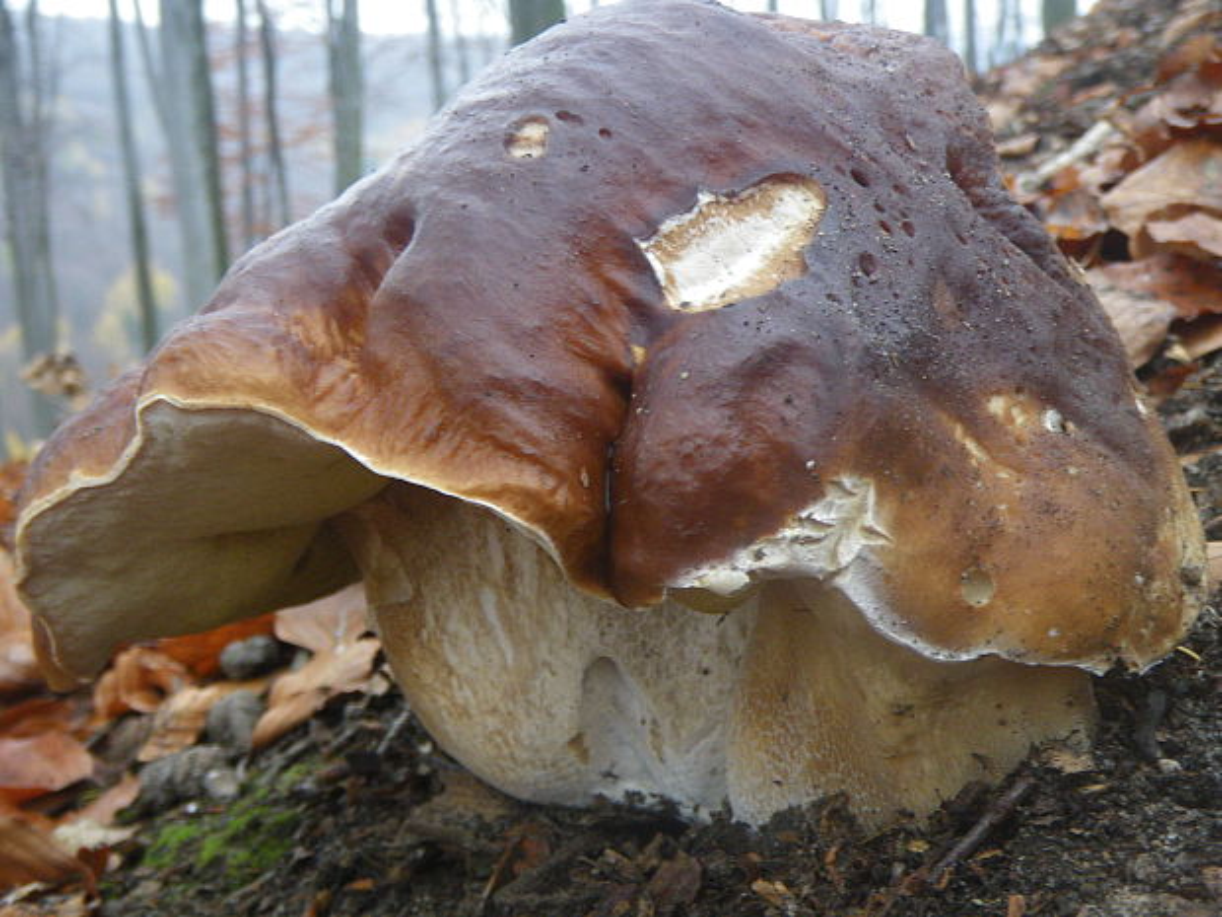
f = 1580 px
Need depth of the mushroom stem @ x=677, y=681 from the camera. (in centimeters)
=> approximately 34.1 centimeters
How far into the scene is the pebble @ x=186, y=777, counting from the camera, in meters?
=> approximately 0.469 meters
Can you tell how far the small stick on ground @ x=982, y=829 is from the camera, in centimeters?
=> approximately 31.0 centimeters
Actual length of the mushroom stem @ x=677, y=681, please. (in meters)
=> approximately 0.155 meters
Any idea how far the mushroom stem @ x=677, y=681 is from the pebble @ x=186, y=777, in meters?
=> approximately 0.196 meters
